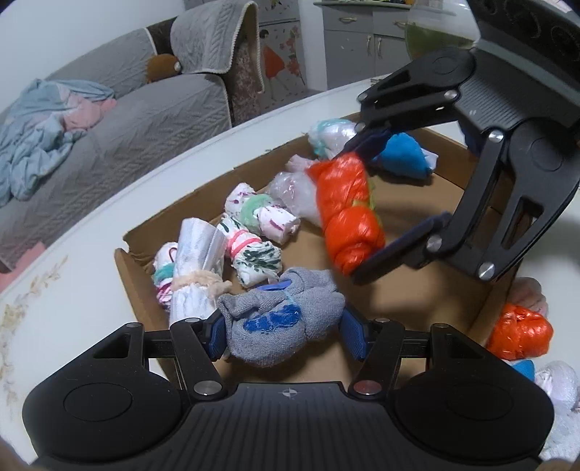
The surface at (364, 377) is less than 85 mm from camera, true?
Yes
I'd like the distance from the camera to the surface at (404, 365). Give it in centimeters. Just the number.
15.2
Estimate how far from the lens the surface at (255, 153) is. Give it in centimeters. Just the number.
33.8
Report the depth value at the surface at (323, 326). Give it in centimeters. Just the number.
13.3
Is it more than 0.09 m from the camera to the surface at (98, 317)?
Yes
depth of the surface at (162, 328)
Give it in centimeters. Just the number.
14.5
